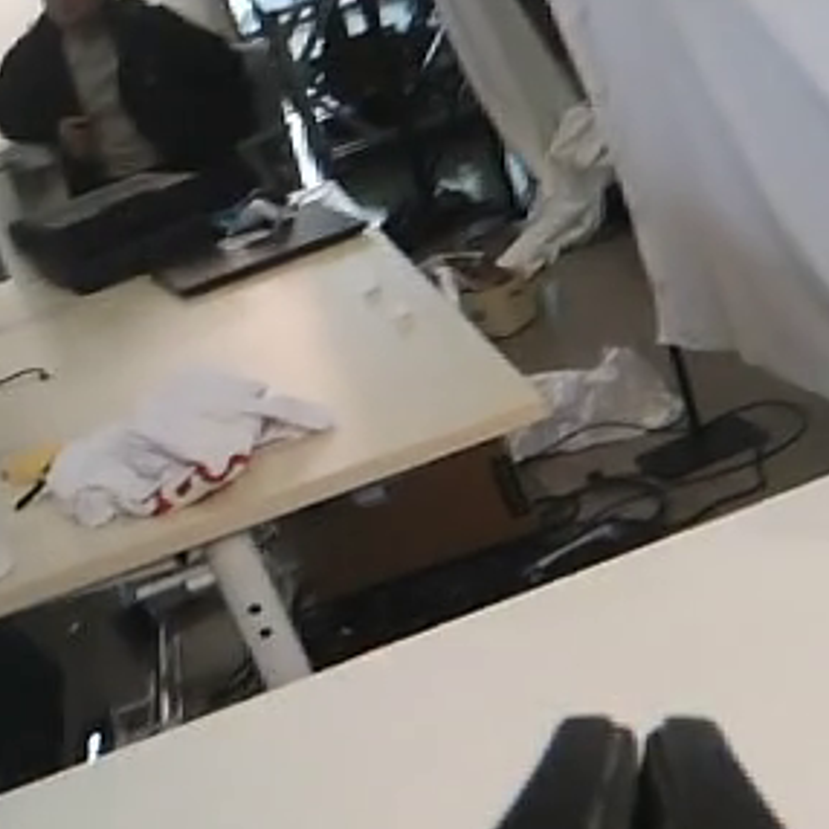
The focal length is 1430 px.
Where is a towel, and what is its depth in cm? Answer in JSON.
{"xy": [181, 450], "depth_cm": 143.5}
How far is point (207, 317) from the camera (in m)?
1.912
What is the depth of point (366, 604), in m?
2.630
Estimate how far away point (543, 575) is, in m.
2.558
